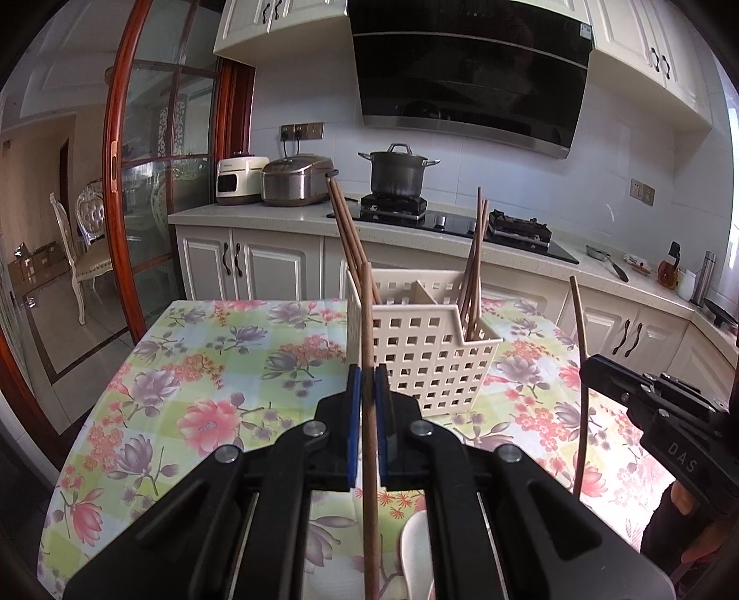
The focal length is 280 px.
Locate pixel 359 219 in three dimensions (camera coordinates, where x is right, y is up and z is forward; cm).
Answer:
(-2.6, 25.7, 84.9)

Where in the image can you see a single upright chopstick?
(366, 319)

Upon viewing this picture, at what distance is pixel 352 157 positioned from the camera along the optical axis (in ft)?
4.100

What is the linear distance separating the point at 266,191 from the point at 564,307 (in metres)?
1.145

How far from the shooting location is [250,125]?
1.307 m

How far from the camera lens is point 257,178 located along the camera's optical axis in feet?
3.695

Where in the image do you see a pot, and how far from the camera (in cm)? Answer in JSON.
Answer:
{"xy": [397, 171], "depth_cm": 88.8}

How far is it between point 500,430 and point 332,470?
29.6 centimetres

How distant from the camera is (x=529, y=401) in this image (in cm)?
32.7

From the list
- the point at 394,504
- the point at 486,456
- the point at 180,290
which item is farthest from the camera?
the point at 180,290

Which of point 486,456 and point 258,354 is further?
point 258,354

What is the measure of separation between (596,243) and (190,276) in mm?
1912

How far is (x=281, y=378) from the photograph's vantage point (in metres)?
0.346

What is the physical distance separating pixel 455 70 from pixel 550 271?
2.670 feet

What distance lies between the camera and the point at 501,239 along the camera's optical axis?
31.19 inches

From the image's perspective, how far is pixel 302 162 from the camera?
100.8 cm

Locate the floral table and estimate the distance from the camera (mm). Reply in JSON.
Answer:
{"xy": [207, 378], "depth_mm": 323}

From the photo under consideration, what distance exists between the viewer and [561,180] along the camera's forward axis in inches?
38.75

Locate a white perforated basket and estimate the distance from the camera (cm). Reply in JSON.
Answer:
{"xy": [430, 364], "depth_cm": 25.7}

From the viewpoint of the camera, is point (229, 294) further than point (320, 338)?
Yes

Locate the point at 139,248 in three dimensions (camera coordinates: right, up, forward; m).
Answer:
(-1.083, 0.261, 1.009)
